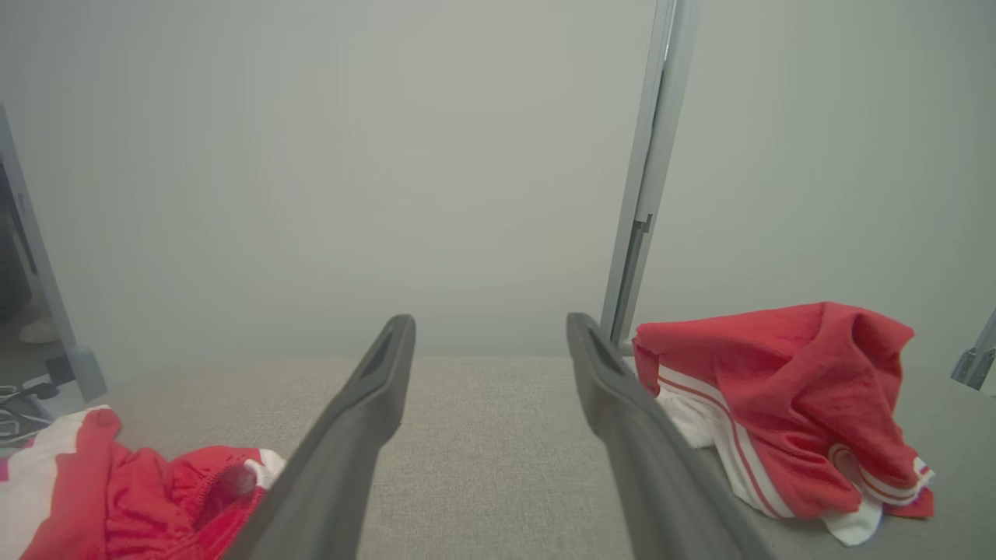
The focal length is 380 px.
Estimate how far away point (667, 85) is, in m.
0.621
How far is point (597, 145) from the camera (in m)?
0.633
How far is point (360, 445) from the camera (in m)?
0.069
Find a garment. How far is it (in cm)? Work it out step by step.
Pixel: (773, 382)
Edge pixels: (771, 309), (796, 516)
Span in pixels = √((796 − 771)² + (516 − 309)²) = 209 px
True span ≈ 14.1 cm
Distance from the camera = focal length × true span / span in pixels = 380 × 14.1 / 209 = 25.6 cm
